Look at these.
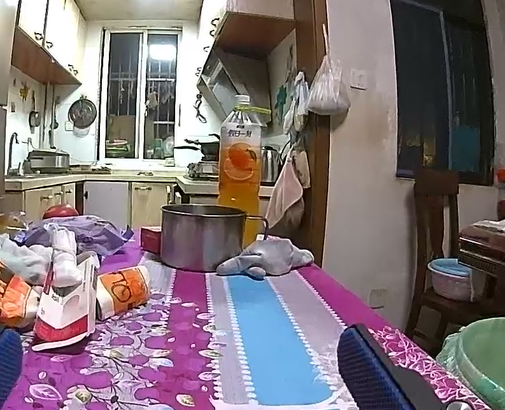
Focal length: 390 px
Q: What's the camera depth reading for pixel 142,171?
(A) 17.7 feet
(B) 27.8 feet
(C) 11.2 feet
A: (C)
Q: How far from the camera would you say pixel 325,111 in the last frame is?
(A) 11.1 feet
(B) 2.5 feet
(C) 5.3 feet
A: (C)
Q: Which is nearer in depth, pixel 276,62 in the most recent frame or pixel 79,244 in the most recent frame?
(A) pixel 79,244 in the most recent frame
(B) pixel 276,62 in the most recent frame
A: (A)
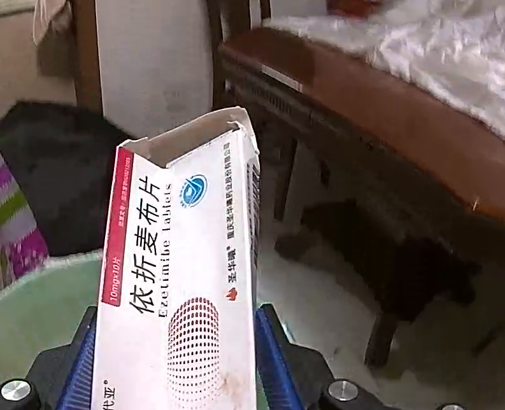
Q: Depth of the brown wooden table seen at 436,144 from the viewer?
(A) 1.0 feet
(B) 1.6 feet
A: (B)
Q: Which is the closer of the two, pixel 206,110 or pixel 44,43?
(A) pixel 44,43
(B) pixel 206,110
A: (A)
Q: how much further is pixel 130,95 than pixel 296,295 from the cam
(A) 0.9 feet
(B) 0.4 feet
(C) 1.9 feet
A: (A)
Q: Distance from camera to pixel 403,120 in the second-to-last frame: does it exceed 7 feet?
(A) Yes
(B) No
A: (B)
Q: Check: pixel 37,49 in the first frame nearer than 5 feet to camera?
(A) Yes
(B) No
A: (B)
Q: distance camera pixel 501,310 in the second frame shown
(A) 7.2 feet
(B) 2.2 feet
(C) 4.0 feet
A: (C)
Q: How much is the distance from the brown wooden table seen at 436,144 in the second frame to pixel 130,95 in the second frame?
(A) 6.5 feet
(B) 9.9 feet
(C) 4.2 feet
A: (C)
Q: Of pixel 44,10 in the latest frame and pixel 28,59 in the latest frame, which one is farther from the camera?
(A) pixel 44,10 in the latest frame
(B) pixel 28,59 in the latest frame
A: (B)
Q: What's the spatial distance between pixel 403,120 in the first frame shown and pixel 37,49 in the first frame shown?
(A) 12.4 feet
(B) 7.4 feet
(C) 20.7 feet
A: (B)
